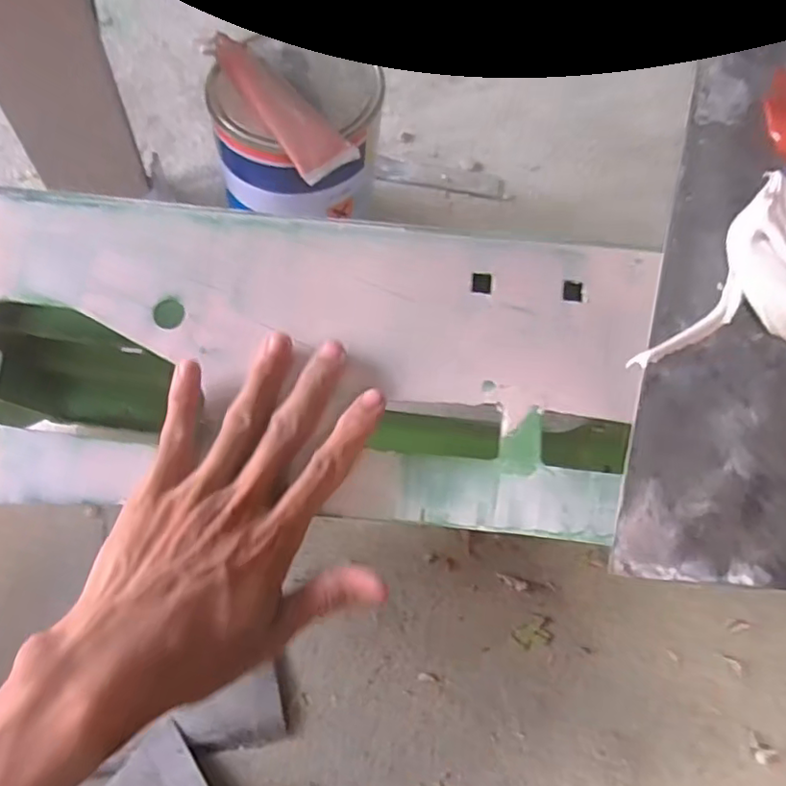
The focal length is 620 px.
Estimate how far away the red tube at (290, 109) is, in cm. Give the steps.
Endpoints: (206, 40), (335, 169)
True size: about 15.8 cm
Apparent size = sqrt((335 - 206)^2 + (169 - 40)^2) = 182 px
Distance from the camera = focal length * true size / apparent size = 620 * 15.8 / 182 = 53.8 cm
